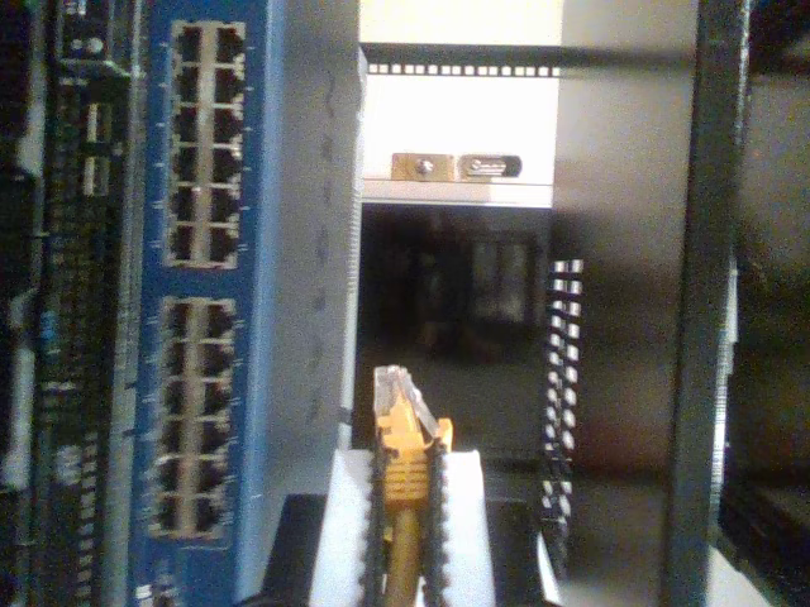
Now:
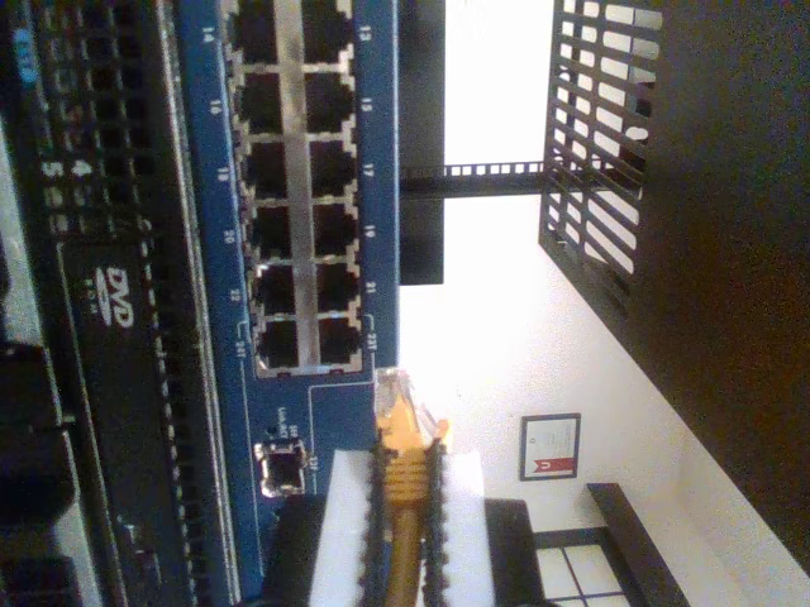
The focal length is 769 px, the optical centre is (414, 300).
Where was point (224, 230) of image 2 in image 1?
[145, 432]
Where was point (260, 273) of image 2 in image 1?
[161, 463]
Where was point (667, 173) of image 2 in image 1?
[579, 453]
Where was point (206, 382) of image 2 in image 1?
[113, 528]
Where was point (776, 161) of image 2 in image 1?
[611, 441]
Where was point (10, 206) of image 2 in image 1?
[24, 403]
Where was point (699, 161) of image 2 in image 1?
[588, 442]
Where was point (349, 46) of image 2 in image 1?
[229, 331]
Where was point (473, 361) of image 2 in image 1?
out of view
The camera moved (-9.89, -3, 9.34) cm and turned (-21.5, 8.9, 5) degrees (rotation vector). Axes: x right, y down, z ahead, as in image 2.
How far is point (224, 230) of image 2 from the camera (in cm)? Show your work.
In image 1: (145, 432)
Lens distortion: small
Without the rotation = (145, 432) rotated by (21.5, -8.9, -5) degrees = (1, 169)
Disparity in x = 1 − 224 = -223 px
Pixels from centre = 1 − 414 = -413 px
Depth = (focal length × move right − pixels from centre × move ahead) / disparity = (769 × (-9.89) − (-413) × 9.34) / (-223) = (-7605.41 − (-3857.42)) / (-223) = -3747.99 / (-223) = 16.8 cm
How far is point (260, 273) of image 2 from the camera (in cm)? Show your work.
In image 1: (161, 463)
Lens distortion: small
Without the rotation = (161, 463) rotated by (21.5, -8.9, -5) degrees = (27, 200)
Disparity in x = 27 − 260 = -233 px
Pixels from centre = 27 − 414 = -387 px
Depth = (focal length × move right − pixels from centre × move ahead) / disparity = (769 × (-9.89) − (-387) × 9.34) / (-233) = (-7605.41 − (-3614.58)) / (-233) = -3990.83 / (-233) = 17.1 cm
